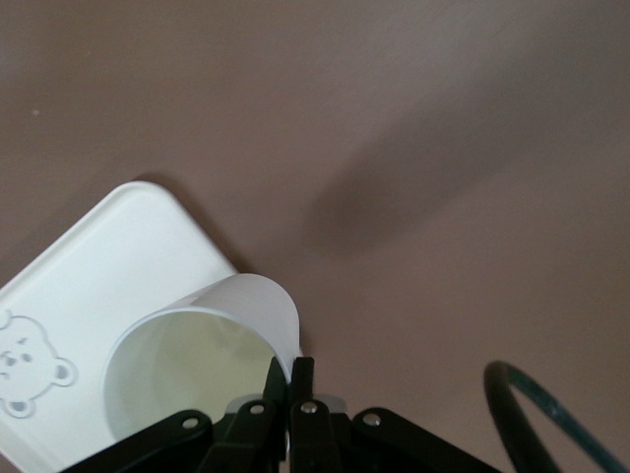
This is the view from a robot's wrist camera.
Give me the difference in range between point x=74, y=92 and point x=521, y=444, the first being farther. Use m. Number only. 0.122
Is it point x=421, y=398 or point x=175, y=96 that's closer to the camera? point x=175, y=96
Need depth of point x=177, y=176 from the camera. Use m. Number only. 0.302
I'd like the distance from the camera to point x=363, y=200. Use m. Number only. 0.298
how far away is point x=440, y=85 from the camera in this shot
Use m. Number only. 0.273
How far is it from point x=421, y=398 over to point x=175, y=96? Use m. Number only. 0.326
